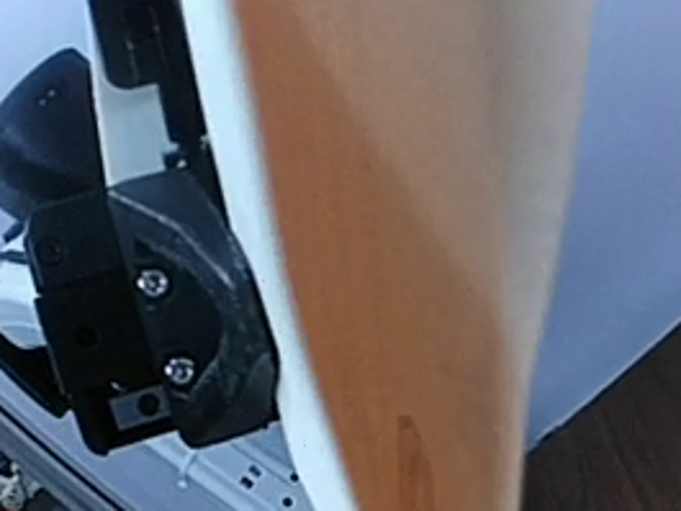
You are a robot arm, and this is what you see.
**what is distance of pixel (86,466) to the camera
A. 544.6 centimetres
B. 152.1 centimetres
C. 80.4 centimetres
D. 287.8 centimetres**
C

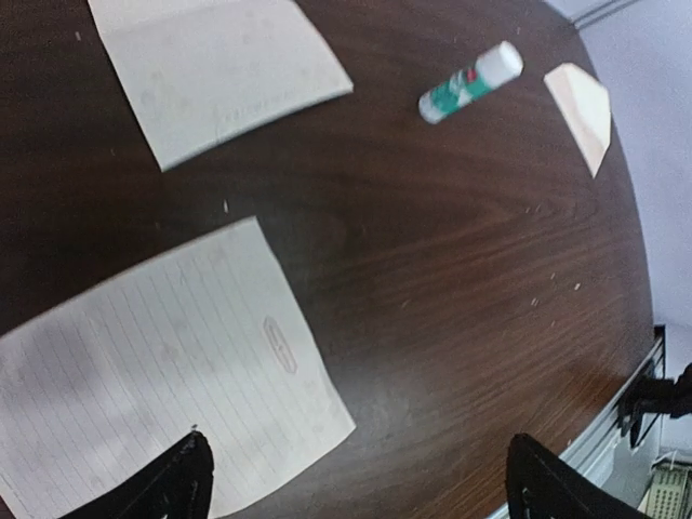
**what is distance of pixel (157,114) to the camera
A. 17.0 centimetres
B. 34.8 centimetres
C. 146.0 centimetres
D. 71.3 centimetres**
A

